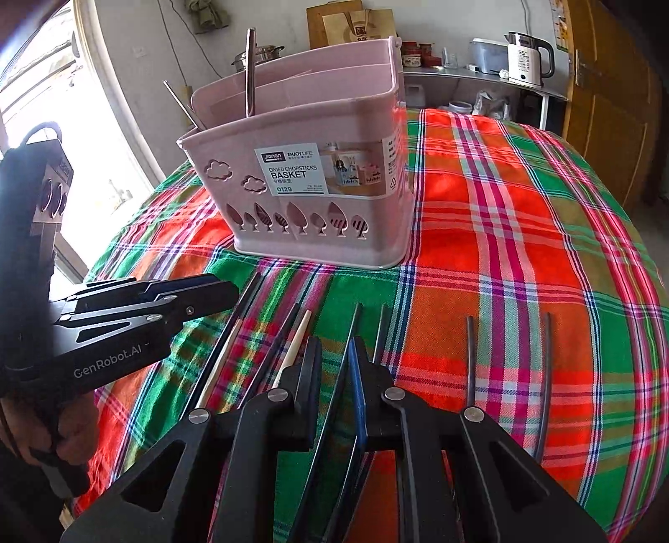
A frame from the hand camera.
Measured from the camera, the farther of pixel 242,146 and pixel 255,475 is pixel 242,146.
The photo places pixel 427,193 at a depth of 8.2 inches.
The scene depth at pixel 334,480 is 3.8 inches.
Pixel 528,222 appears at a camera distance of 6.4 inches.
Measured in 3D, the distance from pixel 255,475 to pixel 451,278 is 5.8 inches.
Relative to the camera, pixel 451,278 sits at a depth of 5.9 inches.
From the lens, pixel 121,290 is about 4.9 inches away.
